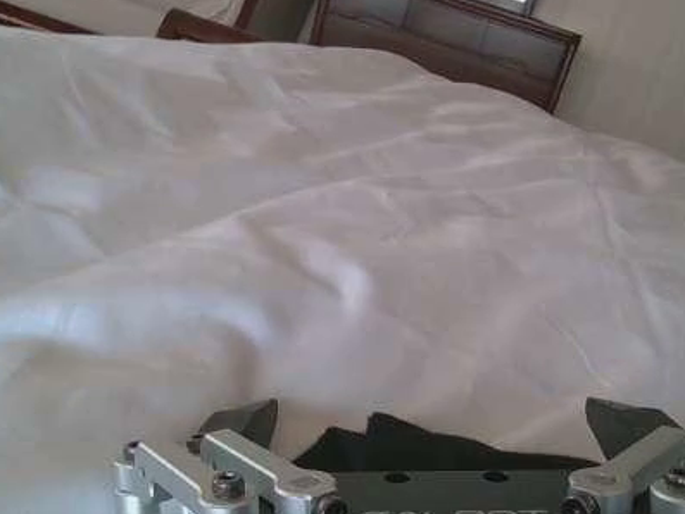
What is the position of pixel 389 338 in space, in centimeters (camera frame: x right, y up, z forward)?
(1.8, -3.1, 25.4)

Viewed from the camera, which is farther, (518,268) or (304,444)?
(518,268)

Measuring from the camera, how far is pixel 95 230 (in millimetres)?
287

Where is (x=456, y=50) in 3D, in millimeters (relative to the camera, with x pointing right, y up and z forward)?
(502, 905, 2959)

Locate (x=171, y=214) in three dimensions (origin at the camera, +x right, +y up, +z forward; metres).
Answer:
(-0.078, 0.019, 0.322)

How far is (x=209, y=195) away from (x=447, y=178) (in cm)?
23.2

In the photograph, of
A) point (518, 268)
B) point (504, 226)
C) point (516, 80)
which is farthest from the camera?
point (516, 80)

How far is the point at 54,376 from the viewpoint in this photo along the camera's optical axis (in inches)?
7.27

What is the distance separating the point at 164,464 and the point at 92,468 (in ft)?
0.116

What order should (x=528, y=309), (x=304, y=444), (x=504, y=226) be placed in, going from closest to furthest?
(x=304, y=444) < (x=528, y=309) < (x=504, y=226)

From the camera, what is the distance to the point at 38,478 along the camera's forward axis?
15.4cm

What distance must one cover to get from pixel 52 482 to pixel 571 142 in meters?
0.907

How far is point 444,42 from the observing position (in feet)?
9.710

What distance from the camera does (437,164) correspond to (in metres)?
0.574

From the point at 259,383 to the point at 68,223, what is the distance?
12.4cm

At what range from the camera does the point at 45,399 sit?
0.176 metres

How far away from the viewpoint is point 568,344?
0.298m

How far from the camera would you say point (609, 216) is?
54.7cm

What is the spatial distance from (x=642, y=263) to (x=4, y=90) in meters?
0.391

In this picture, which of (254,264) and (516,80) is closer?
(254,264)

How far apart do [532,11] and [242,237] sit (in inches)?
131.34

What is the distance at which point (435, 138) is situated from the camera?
0.691 metres

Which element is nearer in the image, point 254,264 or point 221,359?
point 221,359
